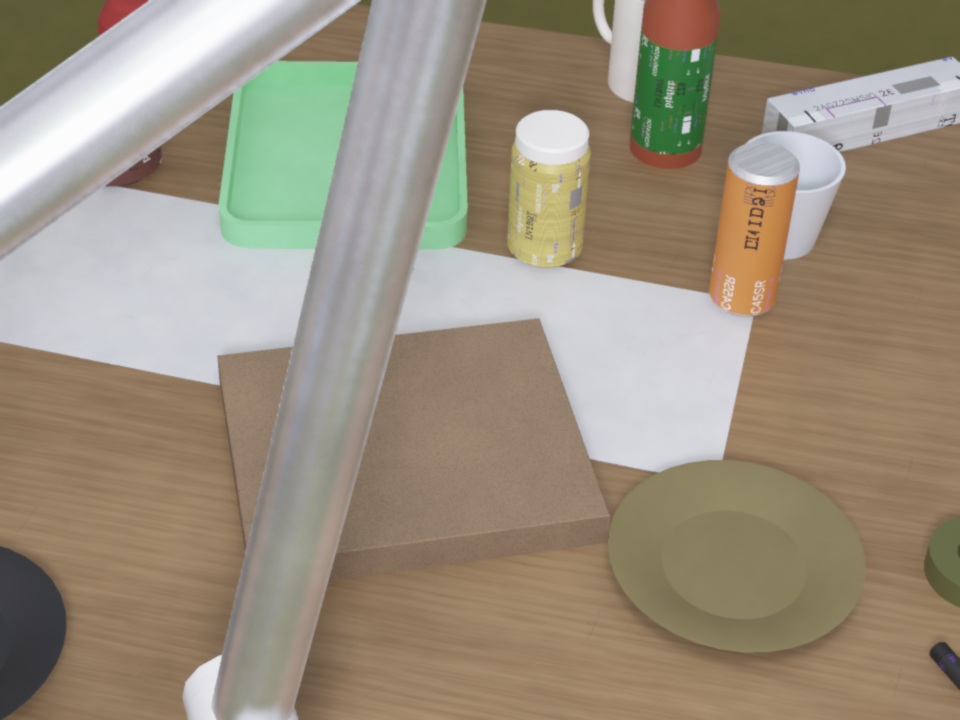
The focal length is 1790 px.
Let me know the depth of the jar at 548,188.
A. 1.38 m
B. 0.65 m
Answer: A
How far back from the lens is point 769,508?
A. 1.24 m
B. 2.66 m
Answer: A
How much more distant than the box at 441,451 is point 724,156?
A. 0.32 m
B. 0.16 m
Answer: A
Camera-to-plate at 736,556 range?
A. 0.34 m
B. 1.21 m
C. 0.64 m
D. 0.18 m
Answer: B
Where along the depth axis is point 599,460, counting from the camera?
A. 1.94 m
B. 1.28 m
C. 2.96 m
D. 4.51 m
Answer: B
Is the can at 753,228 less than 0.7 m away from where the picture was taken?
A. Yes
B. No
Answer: B
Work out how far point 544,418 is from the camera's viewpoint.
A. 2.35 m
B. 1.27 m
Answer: B
